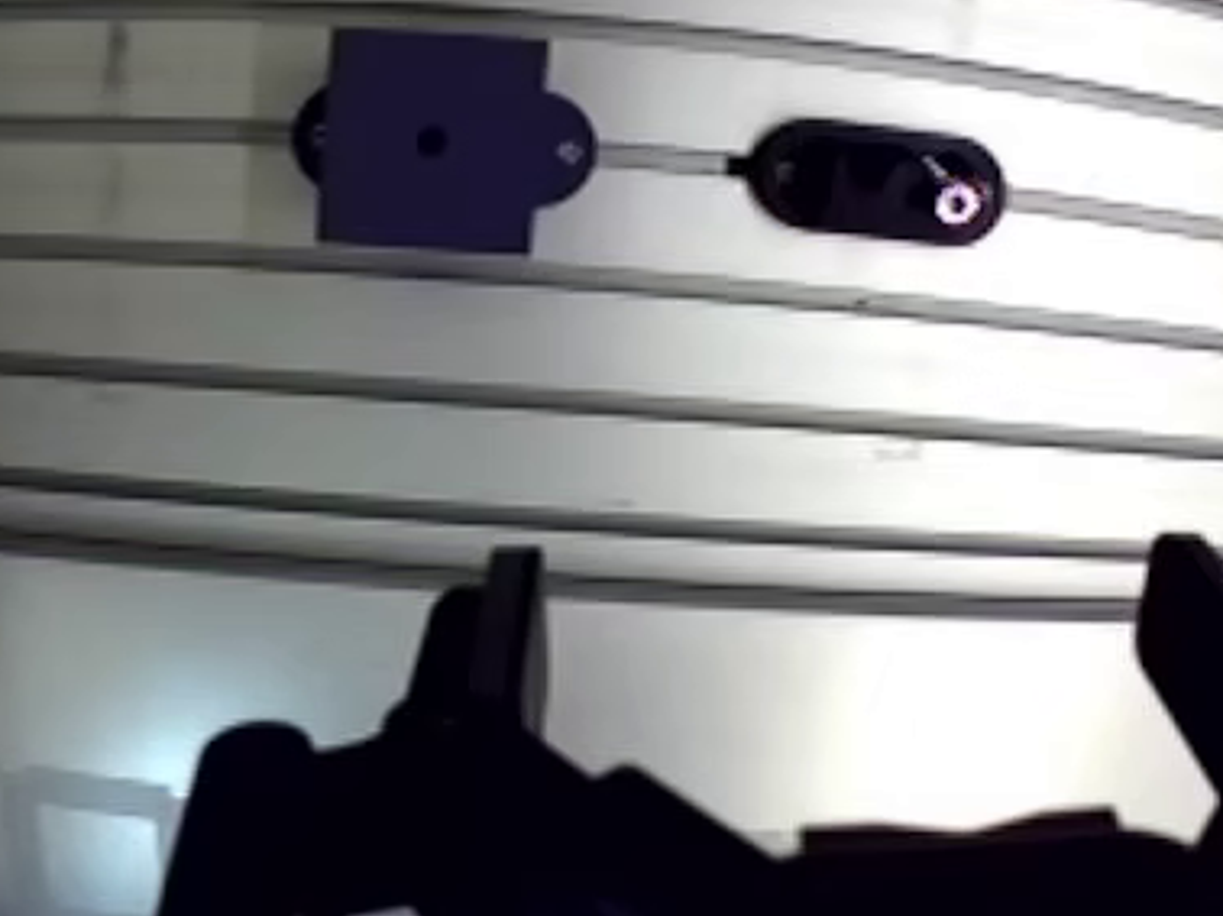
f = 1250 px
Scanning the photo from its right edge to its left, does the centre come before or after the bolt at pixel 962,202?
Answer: after
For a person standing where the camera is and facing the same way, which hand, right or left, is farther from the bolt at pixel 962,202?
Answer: left
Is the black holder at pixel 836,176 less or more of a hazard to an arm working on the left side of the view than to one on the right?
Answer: less
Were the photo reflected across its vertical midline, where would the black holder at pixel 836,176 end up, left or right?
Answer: left
